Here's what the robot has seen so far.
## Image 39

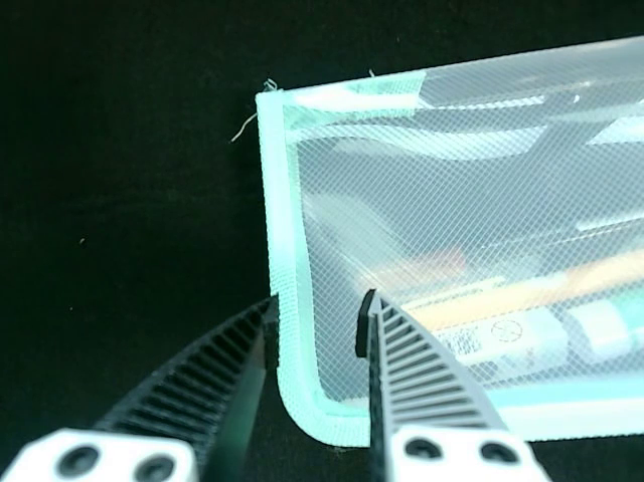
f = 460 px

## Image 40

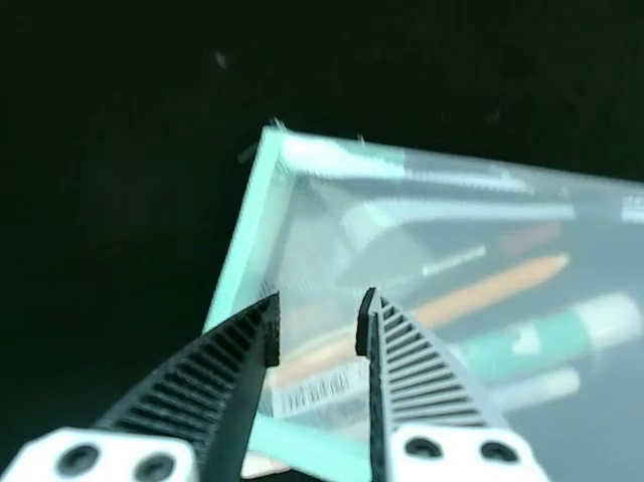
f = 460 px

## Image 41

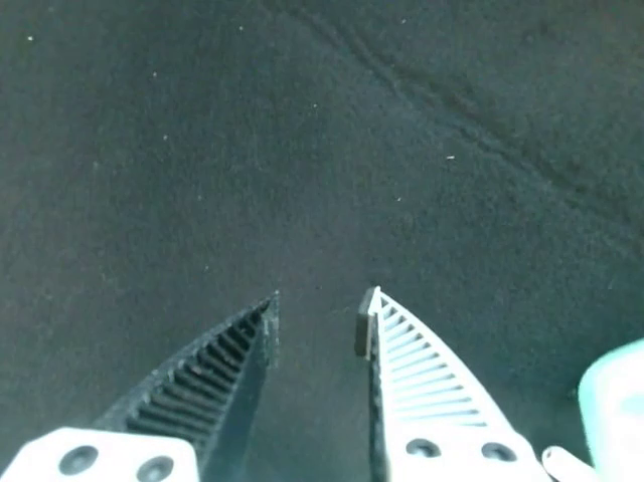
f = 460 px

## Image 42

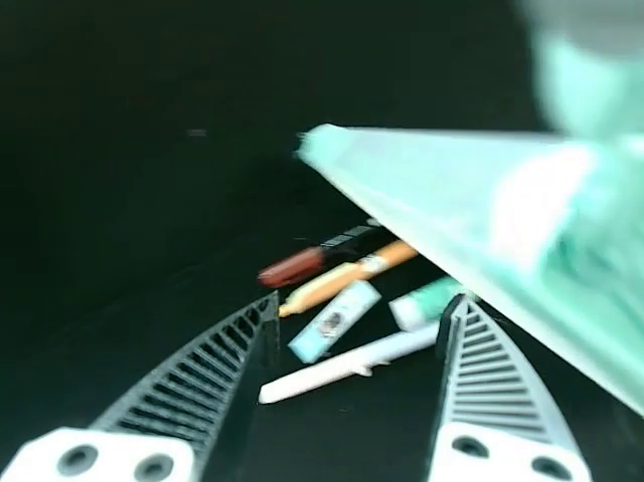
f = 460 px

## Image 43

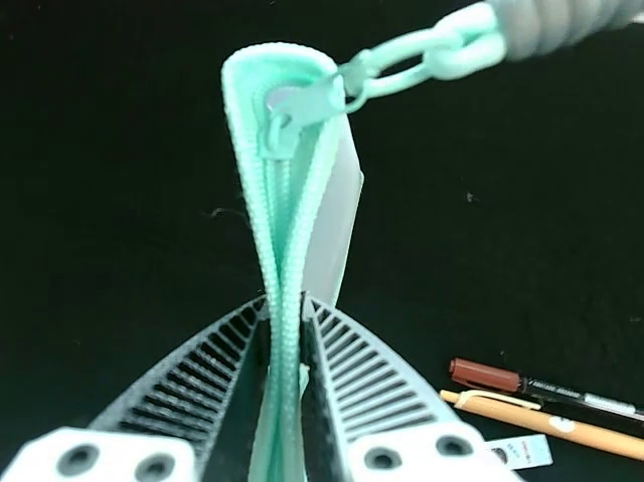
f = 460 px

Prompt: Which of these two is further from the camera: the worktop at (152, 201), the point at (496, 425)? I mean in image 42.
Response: That's the worktop at (152, 201).

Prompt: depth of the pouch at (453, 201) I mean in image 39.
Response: Depth: 15.9cm.

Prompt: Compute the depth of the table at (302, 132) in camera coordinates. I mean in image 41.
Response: I'd estimate 18.8cm.

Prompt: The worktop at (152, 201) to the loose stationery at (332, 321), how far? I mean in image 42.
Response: ~14.6cm

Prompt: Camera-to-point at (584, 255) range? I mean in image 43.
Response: Roughly 30.0cm from the viewpoint.

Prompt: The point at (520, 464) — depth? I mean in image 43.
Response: It's about 25.6cm away.

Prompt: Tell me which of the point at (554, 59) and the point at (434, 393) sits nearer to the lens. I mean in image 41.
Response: Closer: the point at (434, 393)

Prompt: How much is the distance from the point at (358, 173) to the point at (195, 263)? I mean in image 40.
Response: Roughly 8.1cm.

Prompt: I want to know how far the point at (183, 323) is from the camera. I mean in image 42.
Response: Looks like 29.6cm.

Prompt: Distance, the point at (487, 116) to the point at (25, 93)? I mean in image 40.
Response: That's roughly 20.3cm.

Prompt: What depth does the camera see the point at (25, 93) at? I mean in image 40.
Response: Maybe 20.4cm.

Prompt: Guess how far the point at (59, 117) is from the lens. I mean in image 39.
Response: Depth: 17.8cm.

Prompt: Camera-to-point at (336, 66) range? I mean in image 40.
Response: About 20.0cm.

